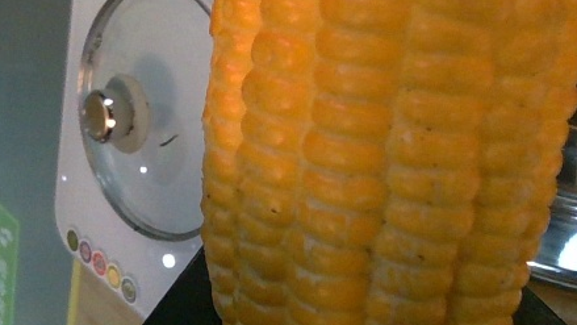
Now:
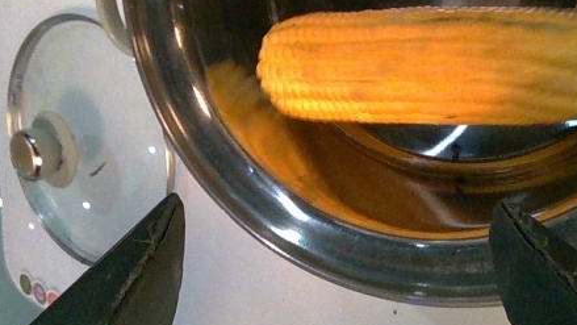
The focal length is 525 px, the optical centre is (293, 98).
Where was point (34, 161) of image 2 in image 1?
[107, 123]
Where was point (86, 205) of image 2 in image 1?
[143, 170]
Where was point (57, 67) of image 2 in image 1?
[137, 31]
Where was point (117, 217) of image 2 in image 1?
[177, 190]
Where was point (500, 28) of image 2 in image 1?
moved
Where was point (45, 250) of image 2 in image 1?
[97, 210]
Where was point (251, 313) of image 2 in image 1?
hidden
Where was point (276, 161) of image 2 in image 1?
hidden
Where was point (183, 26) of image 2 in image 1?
hidden
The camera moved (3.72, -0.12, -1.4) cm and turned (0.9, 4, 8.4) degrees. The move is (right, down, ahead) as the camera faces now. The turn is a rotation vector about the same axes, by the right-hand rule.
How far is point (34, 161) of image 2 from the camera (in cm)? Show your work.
Match in image 1: (107, 123)
Lens distortion: small
Corrected for the turn = (107, 123) rotated by (-0.9, -4, -8.4) degrees = (71, 162)
Disparity in x = 71 − 34 = 37 px
Pixels from centre = 71 − 293 = -222 px
Depth = (focal length × move right − pixels from centre × move ahead) ÷ disparity = (525 × 3.72 − (-222) × (-1.4)) ÷ 37 = (1953 − 310.8) ÷ 37 = 1642.2 ÷ 37 = 44.4 cm
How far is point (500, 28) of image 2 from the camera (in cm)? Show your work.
Match in image 1: it moved, so can't triangulate
Depth by eye ≈ 19.2 cm
